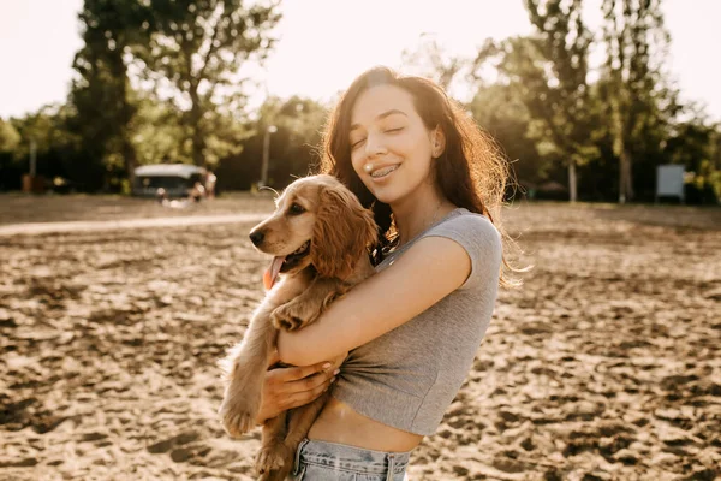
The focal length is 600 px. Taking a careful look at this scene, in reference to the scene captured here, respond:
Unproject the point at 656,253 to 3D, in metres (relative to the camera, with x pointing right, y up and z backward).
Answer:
(7.62, -0.32, -15.51)

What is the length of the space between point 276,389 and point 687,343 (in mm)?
6196

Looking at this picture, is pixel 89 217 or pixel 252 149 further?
pixel 252 149

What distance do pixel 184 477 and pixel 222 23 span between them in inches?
1891

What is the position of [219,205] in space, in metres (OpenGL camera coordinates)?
(-9.16, 2.30, -39.12)

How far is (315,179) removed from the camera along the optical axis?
9.54 ft

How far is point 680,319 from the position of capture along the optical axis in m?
8.21

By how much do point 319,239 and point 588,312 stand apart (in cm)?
703

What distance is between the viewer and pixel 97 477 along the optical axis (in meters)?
3.96

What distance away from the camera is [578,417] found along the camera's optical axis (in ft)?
16.3

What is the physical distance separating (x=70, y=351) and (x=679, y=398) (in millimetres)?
6029

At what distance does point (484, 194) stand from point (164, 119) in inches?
1897

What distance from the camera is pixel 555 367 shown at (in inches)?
244

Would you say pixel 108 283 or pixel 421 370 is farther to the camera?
pixel 108 283

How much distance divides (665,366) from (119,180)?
64205 millimetres

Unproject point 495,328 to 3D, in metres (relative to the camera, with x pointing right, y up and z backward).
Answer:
(1.75, -1.14, -7.79)

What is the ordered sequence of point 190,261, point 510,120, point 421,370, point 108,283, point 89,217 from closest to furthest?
point 421,370, point 108,283, point 190,261, point 89,217, point 510,120

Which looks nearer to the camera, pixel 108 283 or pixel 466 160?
pixel 466 160

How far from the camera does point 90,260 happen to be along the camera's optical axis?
12.5m

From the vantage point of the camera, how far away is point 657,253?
15516mm

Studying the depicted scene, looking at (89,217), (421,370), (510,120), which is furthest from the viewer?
(510,120)

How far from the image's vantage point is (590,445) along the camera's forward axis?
449cm

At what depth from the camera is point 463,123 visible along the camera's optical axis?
2.85 meters
